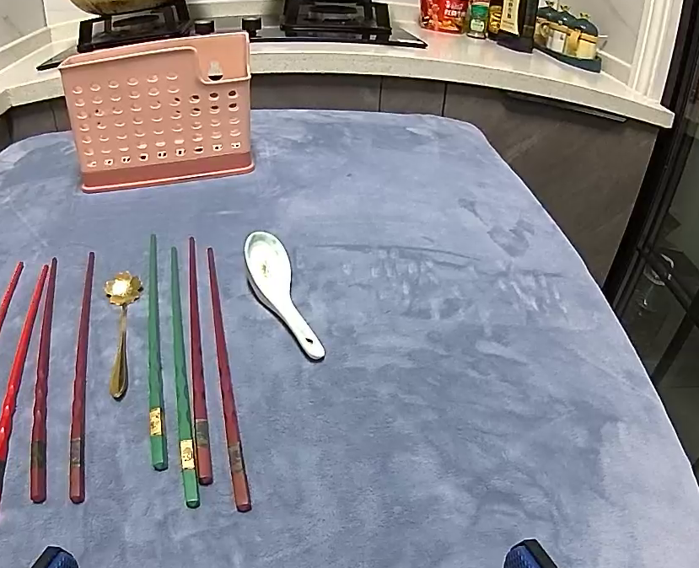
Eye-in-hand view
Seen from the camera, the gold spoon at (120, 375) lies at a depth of 302 millimetres.
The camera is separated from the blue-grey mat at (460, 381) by 322 millimetres.
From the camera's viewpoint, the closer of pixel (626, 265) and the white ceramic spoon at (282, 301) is the white ceramic spoon at (282, 301).
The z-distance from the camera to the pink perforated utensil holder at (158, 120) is 481 millimetres.
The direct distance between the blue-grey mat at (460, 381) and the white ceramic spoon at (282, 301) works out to 132 millimetres.
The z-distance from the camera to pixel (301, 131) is 645 millimetres.
